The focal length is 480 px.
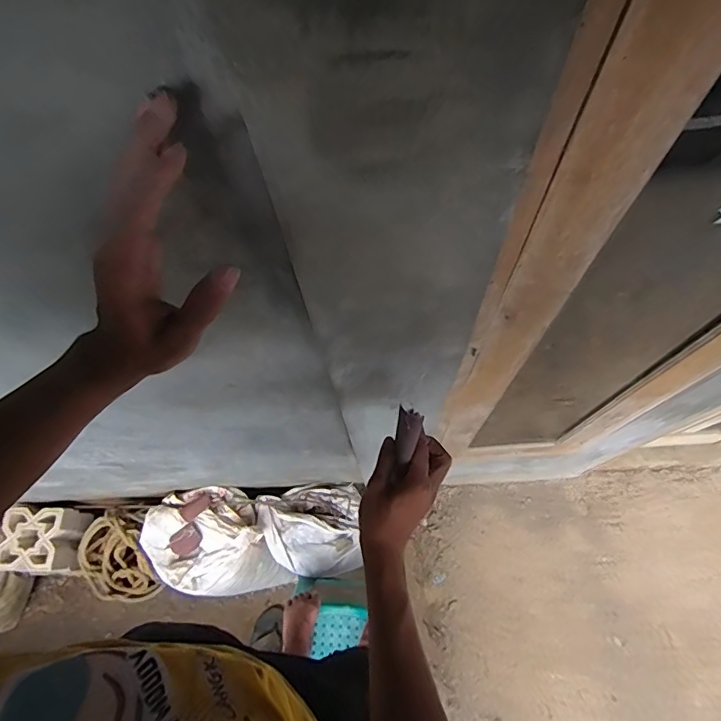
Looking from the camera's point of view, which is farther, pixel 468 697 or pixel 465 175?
pixel 468 697

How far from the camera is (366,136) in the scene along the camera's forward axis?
277 millimetres

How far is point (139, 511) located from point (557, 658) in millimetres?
1463

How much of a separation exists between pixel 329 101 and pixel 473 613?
5.950 feet

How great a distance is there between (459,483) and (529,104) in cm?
173.6

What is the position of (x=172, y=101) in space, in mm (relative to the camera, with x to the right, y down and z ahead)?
(-100, -137, 256)

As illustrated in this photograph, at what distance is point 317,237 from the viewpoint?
14.16 inches

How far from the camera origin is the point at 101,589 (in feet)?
4.934

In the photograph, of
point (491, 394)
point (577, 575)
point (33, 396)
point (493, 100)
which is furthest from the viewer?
point (577, 575)

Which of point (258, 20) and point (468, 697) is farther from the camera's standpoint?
point (468, 697)

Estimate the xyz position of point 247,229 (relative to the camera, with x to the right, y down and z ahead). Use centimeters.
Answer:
(-9.2, -10.7, 39.4)

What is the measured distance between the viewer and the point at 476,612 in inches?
66.64

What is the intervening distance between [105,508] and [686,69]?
66.16 inches

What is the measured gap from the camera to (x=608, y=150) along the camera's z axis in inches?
13.48

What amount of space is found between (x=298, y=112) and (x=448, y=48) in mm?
83

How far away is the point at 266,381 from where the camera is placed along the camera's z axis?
2.335ft

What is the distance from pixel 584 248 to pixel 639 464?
68.52 inches

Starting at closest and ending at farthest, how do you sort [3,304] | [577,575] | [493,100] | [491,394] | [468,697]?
[493,100] → [3,304] → [491,394] → [468,697] → [577,575]

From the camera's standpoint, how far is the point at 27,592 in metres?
1.570

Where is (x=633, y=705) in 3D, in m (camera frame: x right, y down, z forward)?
(0.891, 1.129, 1.577)

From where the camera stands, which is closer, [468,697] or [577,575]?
[468,697]

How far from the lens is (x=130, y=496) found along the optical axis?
4.890 feet

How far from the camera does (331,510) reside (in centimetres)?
152.4
